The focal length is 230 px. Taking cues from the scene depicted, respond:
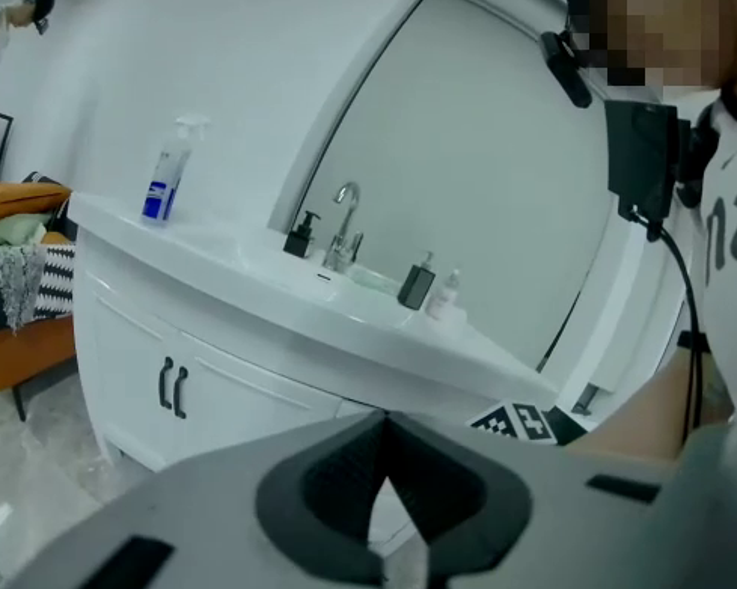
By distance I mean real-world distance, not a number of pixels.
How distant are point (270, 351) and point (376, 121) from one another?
99.7 cm

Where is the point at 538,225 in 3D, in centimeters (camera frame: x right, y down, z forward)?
(85.2, -36.1, 94.7)

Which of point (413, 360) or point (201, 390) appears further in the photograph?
point (201, 390)

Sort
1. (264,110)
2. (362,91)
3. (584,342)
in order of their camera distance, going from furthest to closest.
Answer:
(584,342)
(362,91)
(264,110)

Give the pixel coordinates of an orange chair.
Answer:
(29,351)

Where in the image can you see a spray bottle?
(162, 180)

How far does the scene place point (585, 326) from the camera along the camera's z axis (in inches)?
36.59

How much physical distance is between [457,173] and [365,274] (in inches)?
25.35

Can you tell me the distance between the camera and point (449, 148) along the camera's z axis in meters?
0.874

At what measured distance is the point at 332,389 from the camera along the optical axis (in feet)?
1.119

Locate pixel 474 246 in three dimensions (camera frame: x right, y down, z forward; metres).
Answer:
(0.481, -0.226, 0.967)

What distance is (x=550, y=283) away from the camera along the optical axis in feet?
3.315

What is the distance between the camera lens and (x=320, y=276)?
61.2 centimetres

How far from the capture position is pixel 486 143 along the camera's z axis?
86.7 centimetres

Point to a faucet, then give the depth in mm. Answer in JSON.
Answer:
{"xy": [347, 222], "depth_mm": 682}

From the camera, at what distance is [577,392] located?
93.8 cm

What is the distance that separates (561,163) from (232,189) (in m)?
1.542

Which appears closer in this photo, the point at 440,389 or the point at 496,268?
the point at 440,389

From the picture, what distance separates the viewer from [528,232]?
3.134 ft

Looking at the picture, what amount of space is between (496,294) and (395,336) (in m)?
0.939
